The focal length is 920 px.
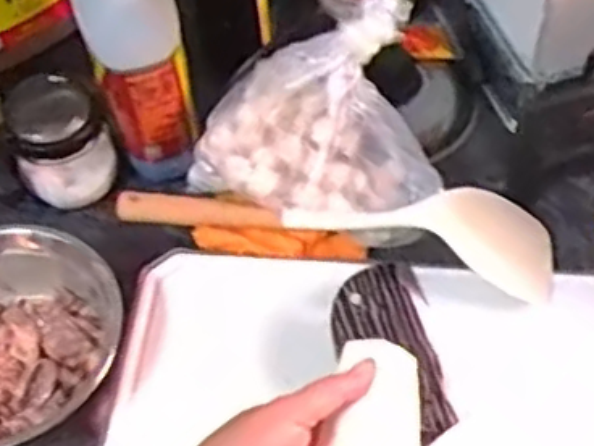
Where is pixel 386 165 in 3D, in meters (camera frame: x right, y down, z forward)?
(0.071, -0.045, 0.730)

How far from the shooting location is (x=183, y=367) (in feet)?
2.238

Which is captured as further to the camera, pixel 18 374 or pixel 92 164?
pixel 92 164

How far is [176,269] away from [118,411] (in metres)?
0.123

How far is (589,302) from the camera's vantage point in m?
0.691

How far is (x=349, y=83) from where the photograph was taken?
2.294ft

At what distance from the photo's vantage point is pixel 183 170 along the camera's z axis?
787 millimetres

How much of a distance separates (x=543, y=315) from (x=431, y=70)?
0.253 meters

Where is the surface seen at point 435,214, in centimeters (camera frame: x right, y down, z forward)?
(10.6, -0.6, 70.1)

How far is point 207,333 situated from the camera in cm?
68.9

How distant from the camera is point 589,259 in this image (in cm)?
72.0

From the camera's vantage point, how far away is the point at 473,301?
2.277ft

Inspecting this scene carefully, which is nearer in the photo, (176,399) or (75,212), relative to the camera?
(176,399)

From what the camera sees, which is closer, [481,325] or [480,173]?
[481,325]

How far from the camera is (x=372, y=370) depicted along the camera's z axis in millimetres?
482

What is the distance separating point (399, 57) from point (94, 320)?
0.327 meters

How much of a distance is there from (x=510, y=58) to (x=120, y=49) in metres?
0.330

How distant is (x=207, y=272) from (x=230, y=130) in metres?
0.111

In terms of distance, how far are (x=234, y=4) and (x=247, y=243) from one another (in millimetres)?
205

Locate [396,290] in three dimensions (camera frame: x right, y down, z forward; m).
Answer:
(0.076, 0.051, 0.693)

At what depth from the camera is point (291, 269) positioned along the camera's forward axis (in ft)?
2.347
